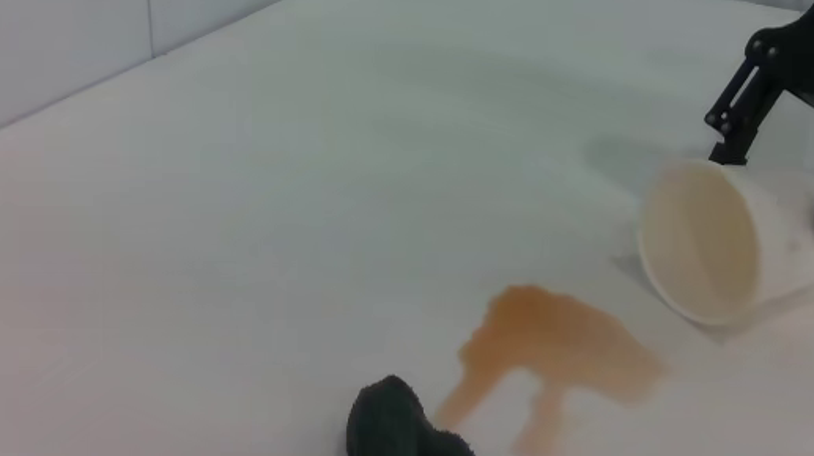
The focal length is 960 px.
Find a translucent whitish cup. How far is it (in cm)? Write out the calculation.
Location: (731, 239)
Endpoints: (731, 322), (739, 168)
Span in the image = √((739 - 731)² + (322 - 168)²) = 154 px
Physical span ≈ 6.8 cm
Depth = focal length · physical span / span in the image = 960 · 6.8 / 154 = 42.4 cm
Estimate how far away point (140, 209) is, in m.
0.49
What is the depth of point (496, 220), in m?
0.50
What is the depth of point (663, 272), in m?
0.45
